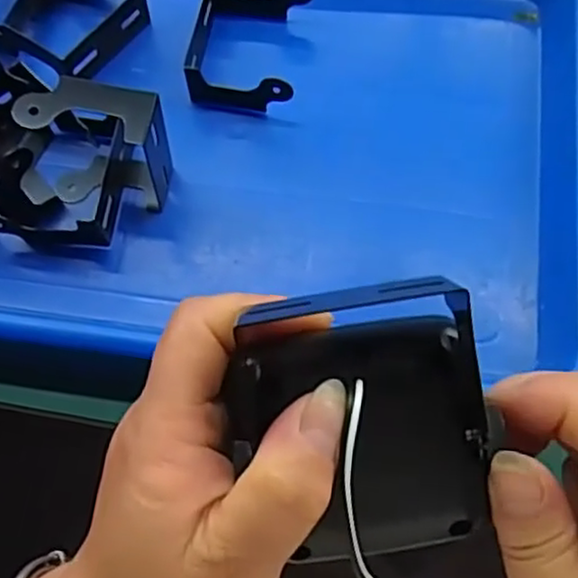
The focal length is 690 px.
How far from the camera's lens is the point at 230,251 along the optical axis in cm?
31.9

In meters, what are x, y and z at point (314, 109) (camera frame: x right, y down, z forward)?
(0.013, -0.091, 0.351)

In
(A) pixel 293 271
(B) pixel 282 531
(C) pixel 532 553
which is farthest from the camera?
(A) pixel 293 271

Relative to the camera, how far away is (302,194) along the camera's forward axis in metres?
0.330

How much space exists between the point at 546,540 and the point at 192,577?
9.6cm

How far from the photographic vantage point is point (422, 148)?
0.343 meters

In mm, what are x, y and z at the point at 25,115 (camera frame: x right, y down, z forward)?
(-103, -68, 268)

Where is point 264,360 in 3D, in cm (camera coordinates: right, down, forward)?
(-0.7, 2.0, 19.4)

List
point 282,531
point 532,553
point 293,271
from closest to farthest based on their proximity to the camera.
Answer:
point 282,531, point 532,553, point 293,271

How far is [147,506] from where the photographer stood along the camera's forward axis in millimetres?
175

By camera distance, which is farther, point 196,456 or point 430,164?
point 430,164

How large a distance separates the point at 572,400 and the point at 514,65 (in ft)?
0.747

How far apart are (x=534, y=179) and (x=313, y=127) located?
4.31 inches

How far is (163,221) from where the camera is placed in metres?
0.326

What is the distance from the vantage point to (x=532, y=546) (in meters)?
0.192

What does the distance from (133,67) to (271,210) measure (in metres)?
0.108

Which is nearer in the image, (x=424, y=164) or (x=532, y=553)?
(x=532, y=553)

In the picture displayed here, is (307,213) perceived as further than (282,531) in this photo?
Yes

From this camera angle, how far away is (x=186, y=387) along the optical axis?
185mm

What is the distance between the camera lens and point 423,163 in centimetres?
34.0

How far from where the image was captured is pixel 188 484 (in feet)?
0.584

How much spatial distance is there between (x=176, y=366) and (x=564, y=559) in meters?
0.117
